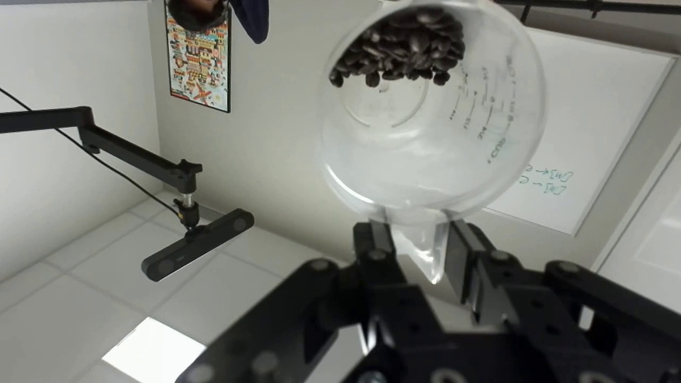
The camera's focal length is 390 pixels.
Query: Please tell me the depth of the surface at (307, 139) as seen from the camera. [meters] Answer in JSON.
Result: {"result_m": 2.25}
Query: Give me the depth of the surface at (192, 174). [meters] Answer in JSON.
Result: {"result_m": 0.53}
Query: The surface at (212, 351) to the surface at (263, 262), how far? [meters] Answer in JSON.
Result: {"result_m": 2.50}
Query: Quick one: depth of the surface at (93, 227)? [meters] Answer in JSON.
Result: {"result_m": 2.48}
